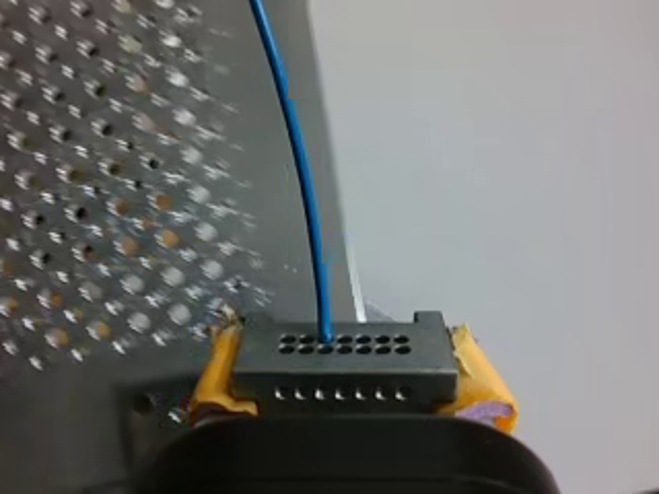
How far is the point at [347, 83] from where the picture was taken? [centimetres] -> The camera is 34.1 centimeters from the point at [347, 83].
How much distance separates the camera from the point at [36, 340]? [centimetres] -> About 30.9 centimeters.
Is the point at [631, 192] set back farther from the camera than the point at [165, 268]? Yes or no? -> Yes
